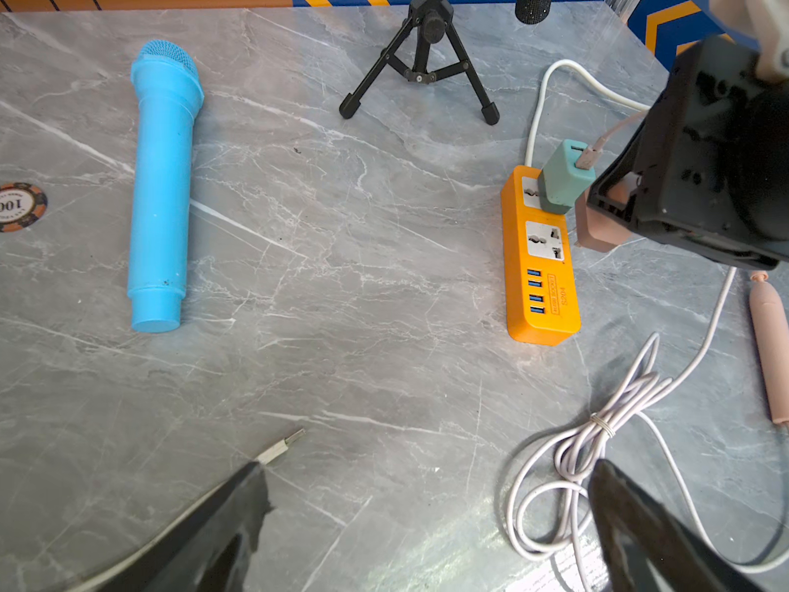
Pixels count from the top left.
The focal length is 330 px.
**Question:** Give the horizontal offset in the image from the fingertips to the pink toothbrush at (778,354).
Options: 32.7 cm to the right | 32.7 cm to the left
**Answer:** 32.7 cm to the right

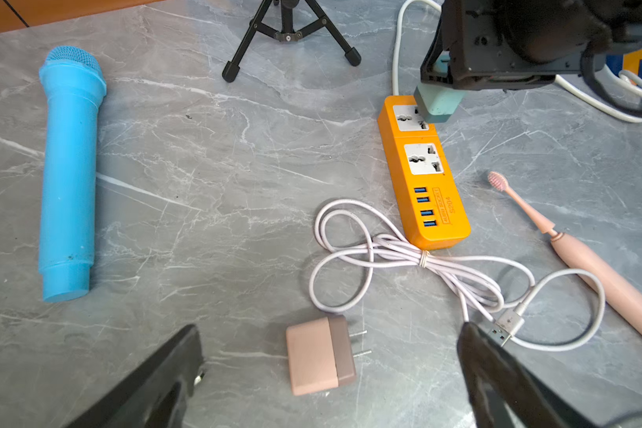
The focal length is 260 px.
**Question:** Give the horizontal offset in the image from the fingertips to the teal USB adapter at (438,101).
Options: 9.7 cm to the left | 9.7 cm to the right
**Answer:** 9.7 cm to the right

